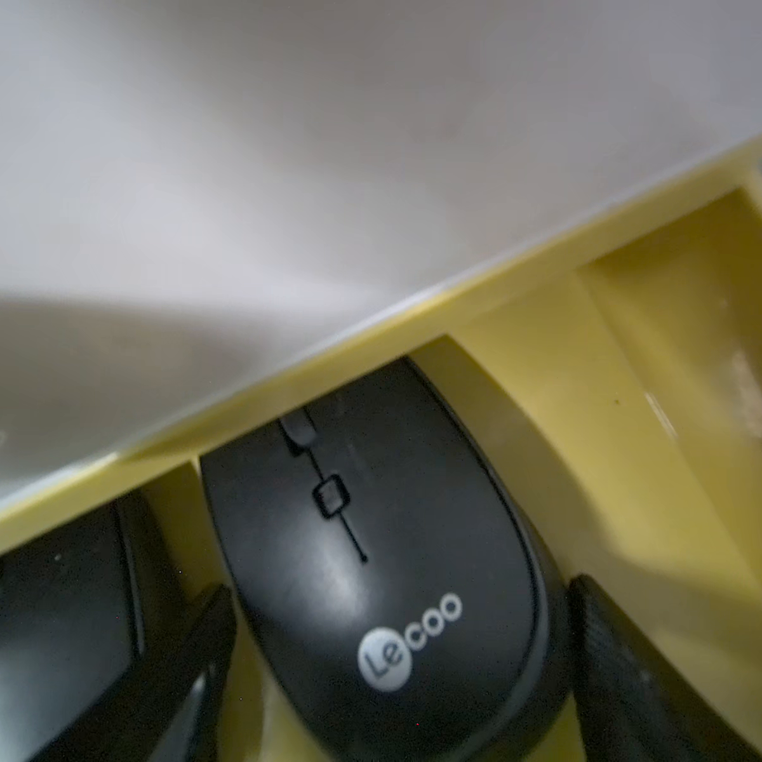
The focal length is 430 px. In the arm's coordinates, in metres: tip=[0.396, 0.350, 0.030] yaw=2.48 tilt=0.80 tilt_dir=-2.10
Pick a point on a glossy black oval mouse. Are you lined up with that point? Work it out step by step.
Glossy black oval mouse: at (399, 580)
Where the gripper would land if it went straight down: (392, 613)
Offset right in the picture: about 0.003 m
Offset up in the picture: about 0.007 m
Picture right, in the arm's axes = (cos(yaw), sin(yaw)) = (cos(2.48), sin(2.48)) = (-0.789, 0.614)
Picture up, in the arm's axes = (-sin(yaw), cos(yaw)) = (-0.614, -0.789)
Move = offset right * picture right + offset up * picture up = 0.003 * (-0.789, 0.614) + 0.007 * (-0.614, -0.789) = (-0.007, -0.004) m
Target = tip + move = (0.396, 0.350) + (-0.007, -0.004) = (0.389, 0.346) m
Distance to move = sqrt((-0.007)^2 + (-0.004)^2) = 0.008 m
Lined up (within 0.02 m)? 0.008 < 0.02, so yes
